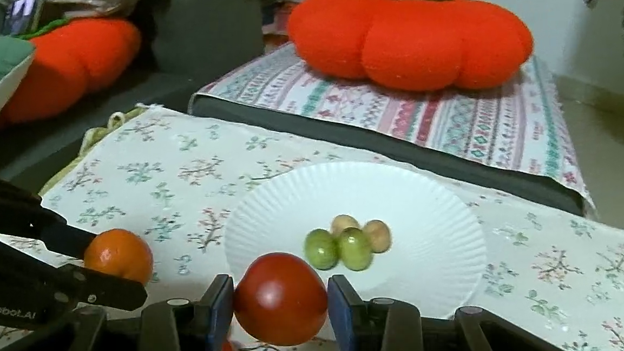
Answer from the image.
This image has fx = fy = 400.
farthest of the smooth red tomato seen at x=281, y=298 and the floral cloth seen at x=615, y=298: floral cloth
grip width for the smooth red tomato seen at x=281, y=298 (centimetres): 3.4
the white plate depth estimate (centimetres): 30.4
